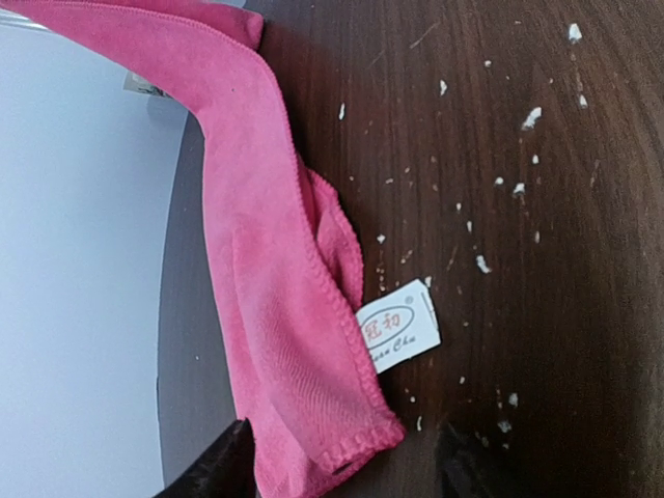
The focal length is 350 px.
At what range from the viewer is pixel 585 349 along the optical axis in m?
0.069

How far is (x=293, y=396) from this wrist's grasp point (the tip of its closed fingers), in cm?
3.0

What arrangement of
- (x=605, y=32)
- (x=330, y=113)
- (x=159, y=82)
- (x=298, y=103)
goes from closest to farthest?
(x=605, y=32)
(x=330, y=113)
(x=298, y=103)
(x=159, y=82)

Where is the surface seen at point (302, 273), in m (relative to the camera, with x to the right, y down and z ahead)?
(-0.016, 0.006, 0.145)

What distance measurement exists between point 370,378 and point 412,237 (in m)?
0.052

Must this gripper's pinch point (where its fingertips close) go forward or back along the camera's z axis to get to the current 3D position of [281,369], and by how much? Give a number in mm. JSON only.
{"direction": "forward", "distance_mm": 31}

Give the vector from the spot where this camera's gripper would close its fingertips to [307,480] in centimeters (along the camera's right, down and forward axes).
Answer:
(-1.6, 4.3, 3.7)

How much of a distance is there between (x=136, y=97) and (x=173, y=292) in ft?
1.361

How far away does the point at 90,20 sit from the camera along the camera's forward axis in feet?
0.609

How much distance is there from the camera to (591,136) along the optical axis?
7.2 cm

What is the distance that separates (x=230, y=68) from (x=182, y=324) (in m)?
0.296

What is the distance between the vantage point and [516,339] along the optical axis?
0.281 feet

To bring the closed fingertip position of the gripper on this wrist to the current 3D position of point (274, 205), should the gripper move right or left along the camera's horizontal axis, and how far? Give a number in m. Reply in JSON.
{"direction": "left", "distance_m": 0.036}

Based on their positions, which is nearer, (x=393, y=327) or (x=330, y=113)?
(x=393, y=327)

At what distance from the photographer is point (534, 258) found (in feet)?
0.277

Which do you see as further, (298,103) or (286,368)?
(298,103)

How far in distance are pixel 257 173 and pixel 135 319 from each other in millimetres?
471

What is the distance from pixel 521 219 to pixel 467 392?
0.053m

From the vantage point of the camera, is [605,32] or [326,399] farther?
[326,399]

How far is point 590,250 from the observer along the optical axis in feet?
0.236

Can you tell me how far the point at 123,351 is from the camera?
1.670ft

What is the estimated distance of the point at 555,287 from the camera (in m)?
0.079

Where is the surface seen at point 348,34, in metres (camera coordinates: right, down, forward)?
(0.004, -0.131, 0.174)

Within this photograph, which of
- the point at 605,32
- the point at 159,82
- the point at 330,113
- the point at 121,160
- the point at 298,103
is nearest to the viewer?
the point at 605,32

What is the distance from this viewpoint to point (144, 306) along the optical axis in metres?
0.542

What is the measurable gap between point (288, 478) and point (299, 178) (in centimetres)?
14.4

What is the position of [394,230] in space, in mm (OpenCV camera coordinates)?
(20, -11, 129)
